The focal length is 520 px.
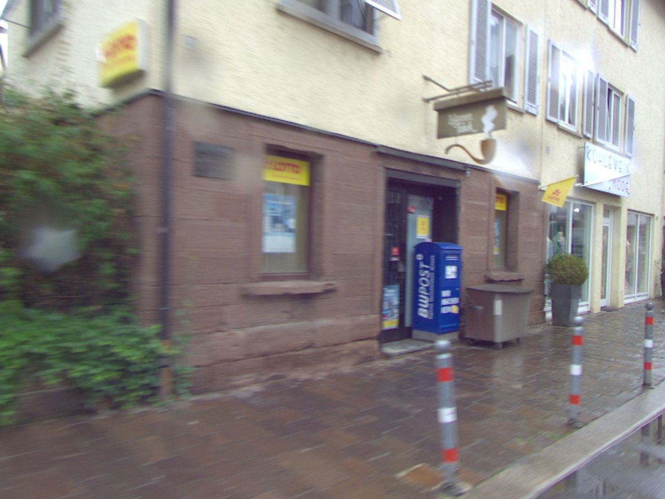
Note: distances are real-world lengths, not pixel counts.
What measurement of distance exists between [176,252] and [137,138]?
1.01m

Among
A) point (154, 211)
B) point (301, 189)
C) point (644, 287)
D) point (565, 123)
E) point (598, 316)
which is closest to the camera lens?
point (154, 211)

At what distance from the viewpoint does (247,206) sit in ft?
16.7

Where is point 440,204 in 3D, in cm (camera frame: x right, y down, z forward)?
(165, -67, 807)

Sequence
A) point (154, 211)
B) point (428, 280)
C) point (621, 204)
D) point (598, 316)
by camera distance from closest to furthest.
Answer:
point (154, 211), point (428, 280), point (598, 316), point (621, 204)

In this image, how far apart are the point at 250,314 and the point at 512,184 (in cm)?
569

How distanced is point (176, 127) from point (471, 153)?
3.91 metres

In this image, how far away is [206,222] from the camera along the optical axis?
188 inches

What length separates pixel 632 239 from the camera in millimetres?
15819

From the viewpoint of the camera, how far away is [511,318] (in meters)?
7.63

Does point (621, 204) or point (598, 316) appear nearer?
point (598, 316)

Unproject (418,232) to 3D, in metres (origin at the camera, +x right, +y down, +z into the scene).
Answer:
(1.25, -0.23, 7.68)

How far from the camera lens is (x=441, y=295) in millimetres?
7296

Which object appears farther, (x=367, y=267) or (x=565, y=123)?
(x=565, y=123)

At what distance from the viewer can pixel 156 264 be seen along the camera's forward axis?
14.5 feet

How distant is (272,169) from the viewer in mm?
5609

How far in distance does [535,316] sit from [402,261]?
3734mm

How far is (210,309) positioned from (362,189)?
96.5 inches

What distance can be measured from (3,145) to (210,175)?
5.45 ft

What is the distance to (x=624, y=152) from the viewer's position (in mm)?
13072

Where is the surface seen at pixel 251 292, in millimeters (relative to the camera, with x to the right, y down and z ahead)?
(-798, 408, 5117)

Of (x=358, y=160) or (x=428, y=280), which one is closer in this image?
(x=358, y=160)

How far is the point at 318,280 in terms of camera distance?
19.2 feet
